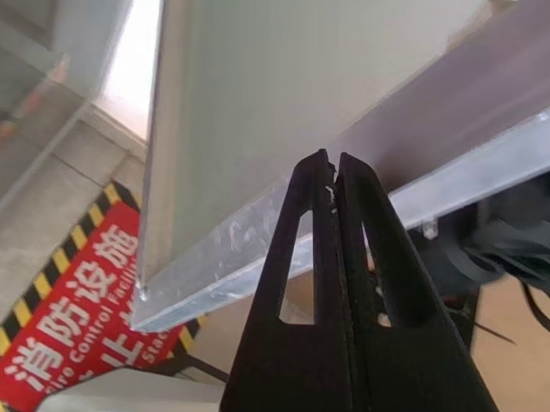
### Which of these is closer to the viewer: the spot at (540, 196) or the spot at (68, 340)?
spot at (540, 196)

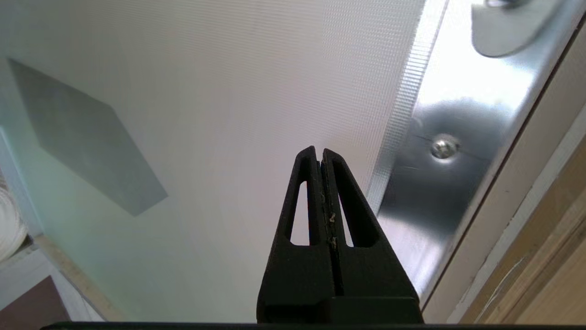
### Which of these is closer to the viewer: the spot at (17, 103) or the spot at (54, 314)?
spot at (17, 103)

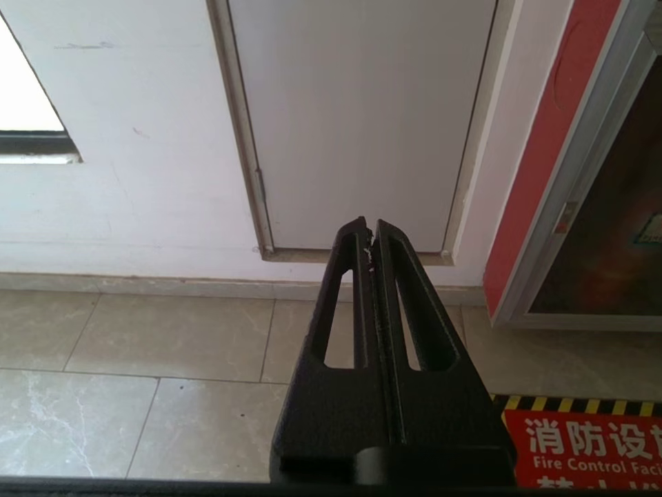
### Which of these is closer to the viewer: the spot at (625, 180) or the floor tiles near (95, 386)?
spot at (625, 180)

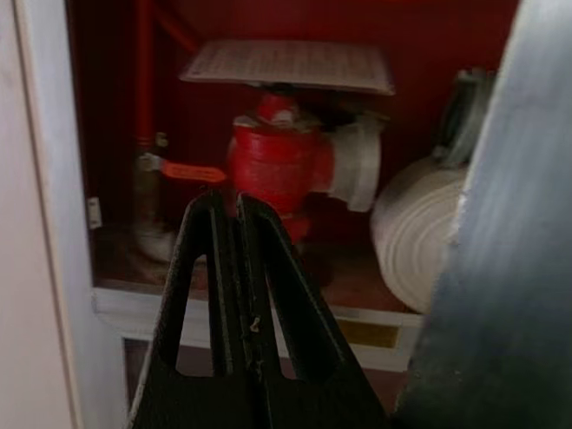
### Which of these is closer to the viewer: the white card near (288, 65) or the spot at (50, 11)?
spot at (50, 11)

